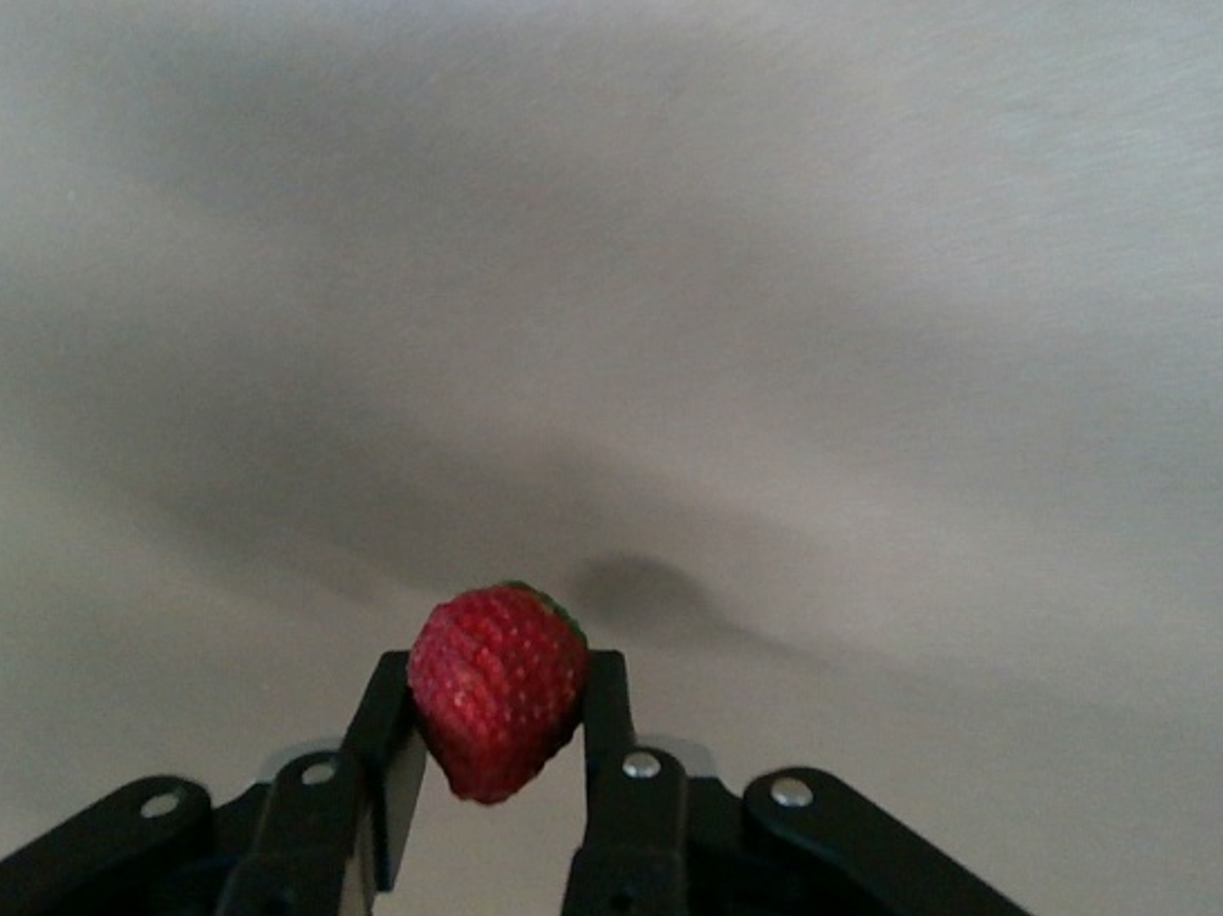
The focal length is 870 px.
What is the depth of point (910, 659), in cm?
17.2
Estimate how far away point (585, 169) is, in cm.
15.8
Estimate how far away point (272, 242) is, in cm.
17.8
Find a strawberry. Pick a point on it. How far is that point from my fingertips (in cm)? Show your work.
Where the fingertips would meet: pixel (501, 699), depth ≈ 16.4 cm
Strawberry: pixel (500, 655), depth ≈ 13.6 cm
Ahead = object depth − fingertip depth = 13.6 − 16.4 = -2.8 cm
Right of the fingertips ≈ 0.2 cm
Down from the fingertips ≈ -1.7 cm
Distance = √(ahead² + right² + down²) = √((-2.8)² + 0.2² + (-1.7)²) = 3.3 cm
